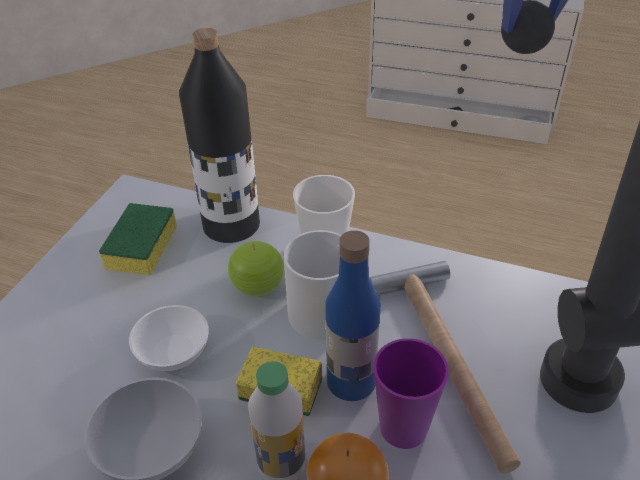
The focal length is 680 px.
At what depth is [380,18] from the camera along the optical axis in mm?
2700

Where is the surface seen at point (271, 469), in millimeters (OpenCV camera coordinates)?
(-51, 239, 711)

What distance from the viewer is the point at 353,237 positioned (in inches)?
26.67

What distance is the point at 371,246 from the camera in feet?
3.299

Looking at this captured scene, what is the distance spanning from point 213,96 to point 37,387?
1.371ft

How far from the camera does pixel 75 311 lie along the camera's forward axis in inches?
36.27

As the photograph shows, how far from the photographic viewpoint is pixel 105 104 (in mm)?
3049

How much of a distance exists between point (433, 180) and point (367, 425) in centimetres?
190.5

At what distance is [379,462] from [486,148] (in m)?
2.237

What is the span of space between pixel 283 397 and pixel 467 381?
25.4cm

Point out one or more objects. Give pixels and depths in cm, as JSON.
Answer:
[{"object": "mug", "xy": [308, 291], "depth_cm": 82.0}, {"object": "bottle", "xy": [277, 424], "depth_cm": 65.5}]

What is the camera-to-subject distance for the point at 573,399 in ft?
2.550

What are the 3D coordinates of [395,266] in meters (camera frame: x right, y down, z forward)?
(0.108, 0.038, 0.974)

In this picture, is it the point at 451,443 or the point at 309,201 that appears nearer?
the point at 451,443

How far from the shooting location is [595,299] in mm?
706

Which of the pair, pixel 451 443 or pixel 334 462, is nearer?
pixel 334 462

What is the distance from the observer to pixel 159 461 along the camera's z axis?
0.750 m
